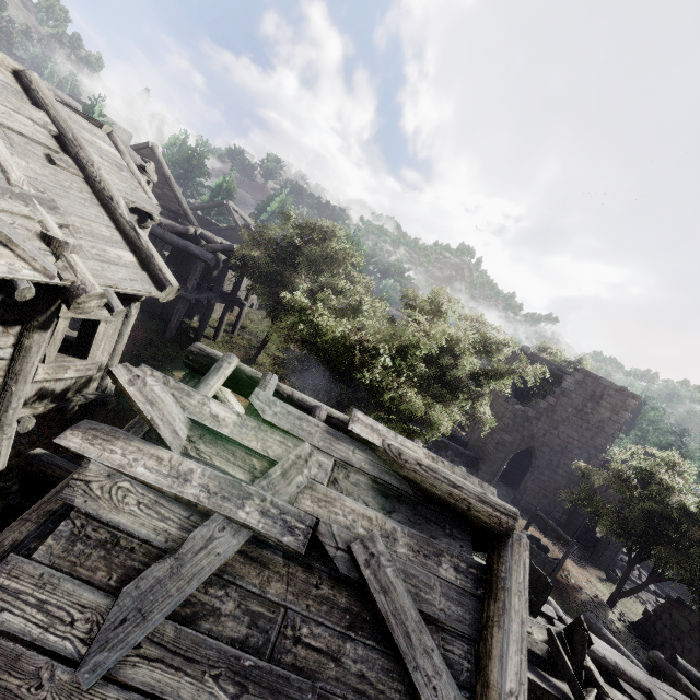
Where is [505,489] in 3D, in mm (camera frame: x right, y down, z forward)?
(11265, 10079, 25297)

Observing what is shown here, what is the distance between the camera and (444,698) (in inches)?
120

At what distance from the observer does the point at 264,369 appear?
842 inches

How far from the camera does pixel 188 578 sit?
288cm

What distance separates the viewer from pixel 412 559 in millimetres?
3863

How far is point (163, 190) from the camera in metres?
20.2

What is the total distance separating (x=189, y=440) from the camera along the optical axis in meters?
3.75

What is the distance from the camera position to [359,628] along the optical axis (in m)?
3.23

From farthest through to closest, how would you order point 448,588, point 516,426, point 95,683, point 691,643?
point 516,426 > point 691,643 > point 448,588 > point 95,683

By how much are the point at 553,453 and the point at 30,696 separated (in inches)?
987

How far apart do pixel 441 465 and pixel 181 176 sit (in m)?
49.8

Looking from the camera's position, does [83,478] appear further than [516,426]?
No

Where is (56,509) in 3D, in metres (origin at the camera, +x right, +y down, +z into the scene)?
(-2.94, 1.59, 3.50)

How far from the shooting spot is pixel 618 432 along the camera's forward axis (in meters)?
21.4

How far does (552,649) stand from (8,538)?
9175mm

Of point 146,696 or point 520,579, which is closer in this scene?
point 146,696

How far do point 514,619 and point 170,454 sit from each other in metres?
3.90

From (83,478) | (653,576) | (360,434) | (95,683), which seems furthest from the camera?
(653,576)

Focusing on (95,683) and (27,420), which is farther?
(27,420)

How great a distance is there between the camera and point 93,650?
2.40 m

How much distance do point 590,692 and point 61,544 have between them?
30.9ft

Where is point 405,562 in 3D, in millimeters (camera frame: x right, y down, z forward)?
(592, 2282, 3754)

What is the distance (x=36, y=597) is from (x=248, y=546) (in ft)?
4.98
